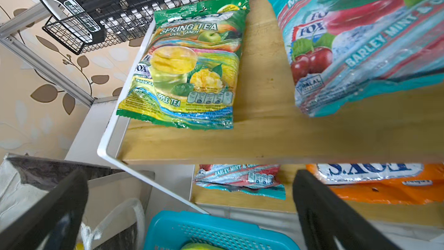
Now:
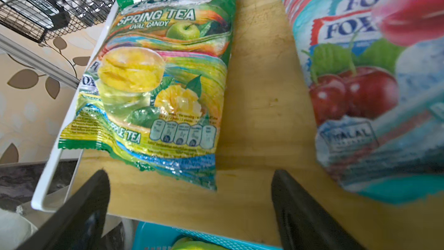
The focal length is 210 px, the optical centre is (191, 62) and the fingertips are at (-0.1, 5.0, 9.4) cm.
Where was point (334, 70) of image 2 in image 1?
[303, 51]
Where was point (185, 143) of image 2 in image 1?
[212, 102]
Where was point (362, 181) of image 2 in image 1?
[317, 108]
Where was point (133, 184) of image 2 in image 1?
[170, 139]
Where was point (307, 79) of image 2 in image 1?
[289, 61]
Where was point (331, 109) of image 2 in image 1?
[301, 72]
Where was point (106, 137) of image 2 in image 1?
[149, 110]
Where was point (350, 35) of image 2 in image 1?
[311, 32]
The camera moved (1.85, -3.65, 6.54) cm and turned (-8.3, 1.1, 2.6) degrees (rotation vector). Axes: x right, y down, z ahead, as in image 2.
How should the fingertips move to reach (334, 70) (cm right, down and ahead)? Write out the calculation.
Same point in image 1: (303, 51)
Lens distortion: small
Corrected for the turn = (303, 51) rotated by (8.3, -1.1, -2.6) degrees = (299, 15)
Disparity in y = 15 - 70 = -55 px
Pixels from centre = 15 - 62 = -47 px
Depth = (focal length * move down - pixels from centre * move ahead) / disparity = (210 * (-3.65) - (-47) * 6.54) / (-55) = (-766.5 - (-307.38)) / (-55) = -459.12 / (-55) = 8.3 cm
Right of the camera = (x - centre x) * depth / focal length = (334 - 191) * 8.3 / 210 = 5.7 cm
Down from the camera = (y - centre y) * depth / focal length = (70 - 62) * 8.3 / 210 = 0.3 cm
From the fingertips = (right, down, depth) - fingertips = (5.7, 0.3, 8.3) - (-0.1, 5.0, 9.4) = (5.8, -4.7, -1.1) cm
Would the fingertips close on that exact spot? no
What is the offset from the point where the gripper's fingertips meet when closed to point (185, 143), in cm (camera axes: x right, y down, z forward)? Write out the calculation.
Same point in image 1: (212, 102)
Lens distortion: small
Corrected for the turn = (212, 102) rotated by (8.3, -1.1, -2.6) degrees = (209, 70)
Disparity in y = 70 - 143 = -73 px
Pixels from centre = 70 - 62 = 8 px
Depth = (focal length * move down - pixels from centre * move ahead) / disparity = (210 * (-3.65) - 8 * 6.54) / (-73) = (-766.5 - 52.32) / (-73) = -818.82 / (-73) = 11.2 cm
Right of the camera ~ -0.3 cm
Down from the camera ~ 4.0 cm
From the fingertips = (right, down, depth) - fingertips = (-0.3, 4.0, 11.2) - (-0.1, 5.0, 9.4) = (-0.2, -1.0, 1.8) cm
Would the fingertips close on that exact spot? no
